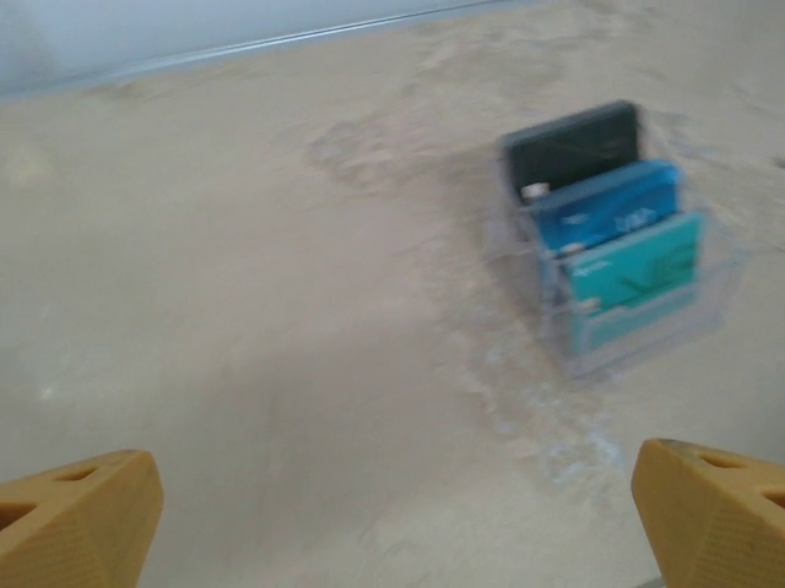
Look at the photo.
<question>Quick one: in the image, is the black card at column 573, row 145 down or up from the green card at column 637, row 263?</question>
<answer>up</answer>
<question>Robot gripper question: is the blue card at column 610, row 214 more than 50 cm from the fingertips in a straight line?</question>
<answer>no</answer>
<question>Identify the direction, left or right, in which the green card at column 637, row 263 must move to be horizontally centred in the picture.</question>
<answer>left</answer>
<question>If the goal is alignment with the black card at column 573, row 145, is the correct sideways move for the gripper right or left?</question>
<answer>right</answer>
